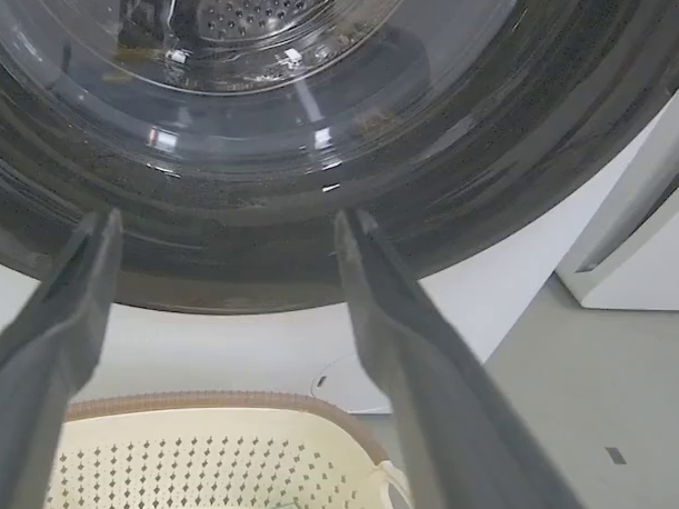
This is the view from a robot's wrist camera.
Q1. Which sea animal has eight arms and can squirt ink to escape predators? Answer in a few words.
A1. An octopus

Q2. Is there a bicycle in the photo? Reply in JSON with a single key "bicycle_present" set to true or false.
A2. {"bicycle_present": false}

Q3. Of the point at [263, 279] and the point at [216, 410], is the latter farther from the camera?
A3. yes

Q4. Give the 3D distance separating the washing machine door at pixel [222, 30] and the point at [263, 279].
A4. around 16.1 cm

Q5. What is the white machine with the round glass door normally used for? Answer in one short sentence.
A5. It is normally used for doing laundry.

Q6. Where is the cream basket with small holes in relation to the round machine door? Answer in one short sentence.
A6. The basket is below the door, in front of the white machine.

